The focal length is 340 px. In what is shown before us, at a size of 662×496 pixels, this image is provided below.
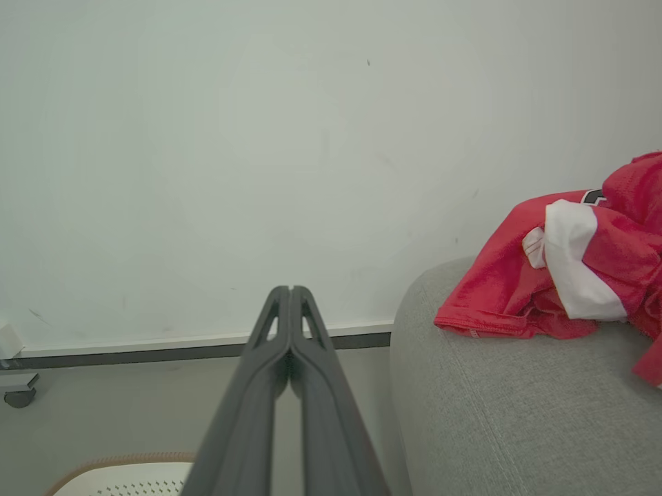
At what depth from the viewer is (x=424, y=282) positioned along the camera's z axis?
47.1 cm

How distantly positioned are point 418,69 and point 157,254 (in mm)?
629

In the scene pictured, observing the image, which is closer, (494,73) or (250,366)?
(250,366)

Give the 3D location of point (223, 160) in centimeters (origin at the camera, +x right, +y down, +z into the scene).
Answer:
(-20.9, -16.8, 64.5)

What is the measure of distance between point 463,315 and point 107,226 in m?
0.723

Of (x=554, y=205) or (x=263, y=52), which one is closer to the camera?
(x=554, y=205)

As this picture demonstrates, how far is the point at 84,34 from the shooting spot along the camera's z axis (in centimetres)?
55.1

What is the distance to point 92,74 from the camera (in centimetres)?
57.6

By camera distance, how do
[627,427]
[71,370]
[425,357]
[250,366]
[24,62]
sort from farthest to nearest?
[71,370], [24,62], [425,357], [627,427], [250,366]

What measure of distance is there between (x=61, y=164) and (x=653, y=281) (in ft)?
2.922

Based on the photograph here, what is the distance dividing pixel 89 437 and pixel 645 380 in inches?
35.53

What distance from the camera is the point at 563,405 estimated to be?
246 millimetres

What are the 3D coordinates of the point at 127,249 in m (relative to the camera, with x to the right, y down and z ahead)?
(-0.461, 0.002, 0.717)

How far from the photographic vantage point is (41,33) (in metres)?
0.546

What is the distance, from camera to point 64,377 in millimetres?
814

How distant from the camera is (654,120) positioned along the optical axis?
623mm

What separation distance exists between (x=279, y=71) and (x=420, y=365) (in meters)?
0.516

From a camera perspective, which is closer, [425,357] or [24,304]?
[425,357]

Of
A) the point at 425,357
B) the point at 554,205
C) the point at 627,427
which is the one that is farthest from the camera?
the point at 425,357

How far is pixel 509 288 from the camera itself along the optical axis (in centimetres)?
32.7

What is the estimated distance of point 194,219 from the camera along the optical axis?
69.2cm

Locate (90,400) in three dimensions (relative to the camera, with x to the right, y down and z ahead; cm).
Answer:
(-59.3, 37.6, 73.5)

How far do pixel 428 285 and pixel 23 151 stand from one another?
31.93 inches
